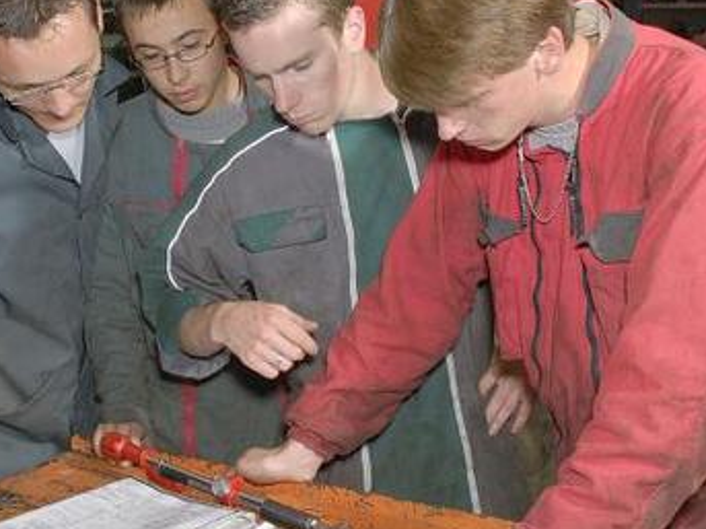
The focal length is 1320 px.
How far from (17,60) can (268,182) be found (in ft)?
1.44

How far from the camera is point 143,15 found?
2.07m

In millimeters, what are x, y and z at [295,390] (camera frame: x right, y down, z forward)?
(-98, 214, 2243)

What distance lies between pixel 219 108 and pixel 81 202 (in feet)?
0.93

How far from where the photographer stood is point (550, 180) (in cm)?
176

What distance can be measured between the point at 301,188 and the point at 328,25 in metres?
0.26

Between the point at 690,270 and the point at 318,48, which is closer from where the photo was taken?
the point at 690,270

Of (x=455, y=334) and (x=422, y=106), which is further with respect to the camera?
(x=455, y=334)

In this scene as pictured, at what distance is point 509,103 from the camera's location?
1627 millimetres

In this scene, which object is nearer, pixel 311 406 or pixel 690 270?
pixel 690 270

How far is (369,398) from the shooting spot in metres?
2.01

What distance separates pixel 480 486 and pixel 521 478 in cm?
12

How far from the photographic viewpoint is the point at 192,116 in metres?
2.18

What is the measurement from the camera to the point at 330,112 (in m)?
2.06

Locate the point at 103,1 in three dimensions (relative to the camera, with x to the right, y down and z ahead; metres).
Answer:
(-0.56, -0.60, 2.94)

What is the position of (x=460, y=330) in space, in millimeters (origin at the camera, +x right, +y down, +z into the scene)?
(163, 102, 2067)

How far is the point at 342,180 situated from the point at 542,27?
1.95 ft

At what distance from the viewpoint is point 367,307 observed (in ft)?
6.61

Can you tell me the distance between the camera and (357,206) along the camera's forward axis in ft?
6.97

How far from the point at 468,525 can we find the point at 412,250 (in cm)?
43

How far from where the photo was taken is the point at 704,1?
1687 centimetres
